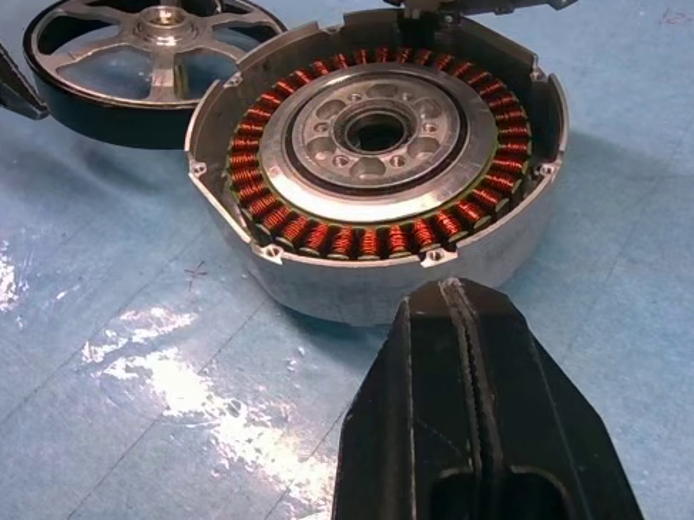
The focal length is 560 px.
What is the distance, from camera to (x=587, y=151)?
0.172m

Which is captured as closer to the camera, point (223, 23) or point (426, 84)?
point (426, 84)

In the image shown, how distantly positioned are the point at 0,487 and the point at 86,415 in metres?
0.023

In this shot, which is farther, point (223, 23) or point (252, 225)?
point (223, 23)

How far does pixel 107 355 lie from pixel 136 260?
3.1 centimetres

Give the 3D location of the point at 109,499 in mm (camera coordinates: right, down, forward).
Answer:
(-54, 55, 135)

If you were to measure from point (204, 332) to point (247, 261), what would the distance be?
3.0cm

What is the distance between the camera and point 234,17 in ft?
0.665

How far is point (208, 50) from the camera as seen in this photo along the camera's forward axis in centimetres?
19.1

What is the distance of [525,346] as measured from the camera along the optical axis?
7.3 cm

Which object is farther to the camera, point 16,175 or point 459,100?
point 16,175

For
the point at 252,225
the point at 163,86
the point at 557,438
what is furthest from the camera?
the point at 163,86

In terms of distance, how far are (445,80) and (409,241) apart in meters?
0.054

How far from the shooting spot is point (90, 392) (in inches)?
5.94

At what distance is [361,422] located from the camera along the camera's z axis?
0.069 metres

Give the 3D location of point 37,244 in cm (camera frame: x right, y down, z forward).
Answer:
(-9.7, -0.5, 18.2)

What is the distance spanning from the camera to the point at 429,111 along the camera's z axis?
150 mm

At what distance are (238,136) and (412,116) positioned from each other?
4.8 cm

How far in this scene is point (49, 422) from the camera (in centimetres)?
14.8

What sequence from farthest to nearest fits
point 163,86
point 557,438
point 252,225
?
1. point 163,86
2. point 252,225
3. point 557,438

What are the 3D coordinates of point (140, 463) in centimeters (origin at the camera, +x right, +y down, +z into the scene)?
(-4.9, 4.8, 13.8)

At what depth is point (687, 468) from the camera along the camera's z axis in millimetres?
118
